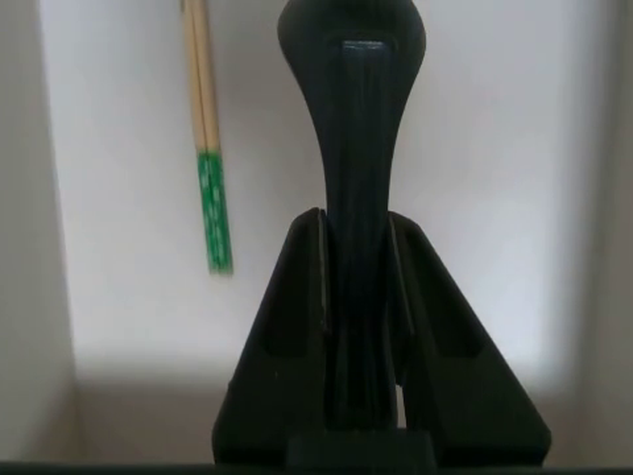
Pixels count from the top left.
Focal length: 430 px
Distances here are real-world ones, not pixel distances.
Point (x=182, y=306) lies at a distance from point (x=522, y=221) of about 208 mm.
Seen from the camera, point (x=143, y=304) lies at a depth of 268 mm.
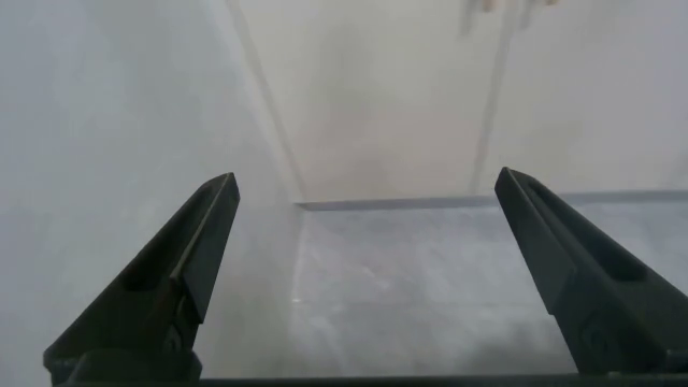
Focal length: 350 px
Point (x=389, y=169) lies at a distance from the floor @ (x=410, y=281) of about 283 mm.
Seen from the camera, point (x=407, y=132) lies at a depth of 669 mm.
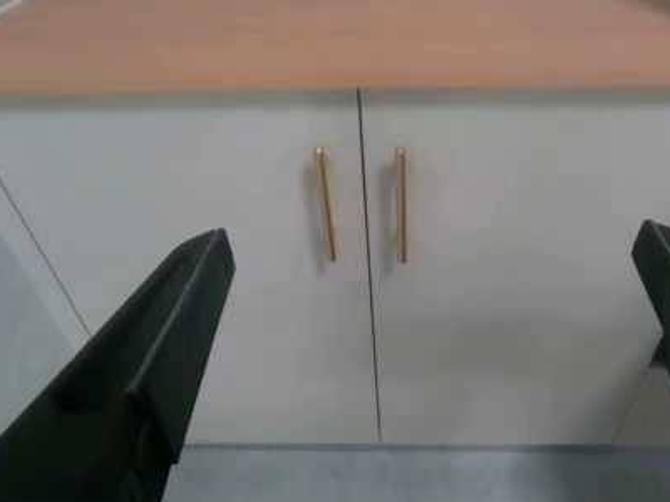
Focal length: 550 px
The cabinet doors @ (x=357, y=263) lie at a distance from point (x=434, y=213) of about 118 mm.
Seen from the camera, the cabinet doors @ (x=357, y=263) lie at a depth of 657 mm.
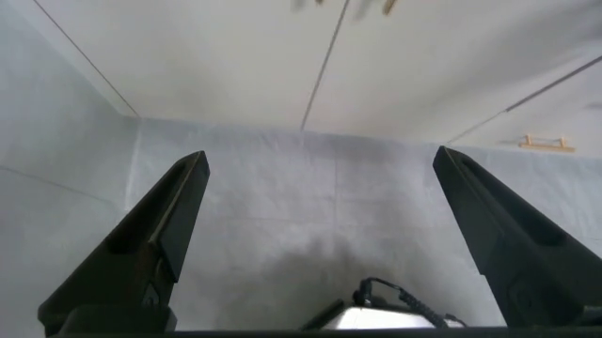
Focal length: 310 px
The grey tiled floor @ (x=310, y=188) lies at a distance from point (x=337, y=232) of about 146 mm.
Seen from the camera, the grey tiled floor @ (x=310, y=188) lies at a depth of 864 mm.
